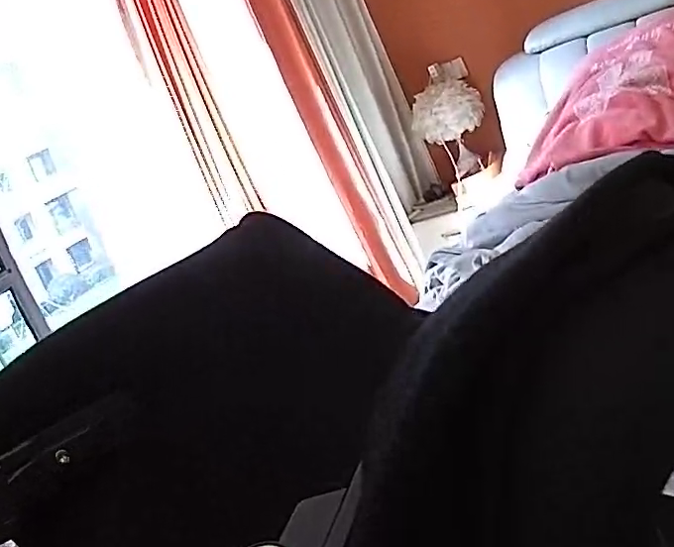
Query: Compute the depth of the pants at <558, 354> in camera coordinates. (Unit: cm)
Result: Approximately 8.7 cm.
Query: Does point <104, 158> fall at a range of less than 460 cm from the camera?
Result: Yep.
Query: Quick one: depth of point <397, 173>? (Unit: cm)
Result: Approximately 251.5 cm.
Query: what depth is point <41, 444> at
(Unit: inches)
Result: Approximately 6.9 in.
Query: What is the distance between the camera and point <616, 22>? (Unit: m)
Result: Approximately 1.720 m.
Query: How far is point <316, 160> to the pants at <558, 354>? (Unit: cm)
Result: Approximately 217.4 cm.
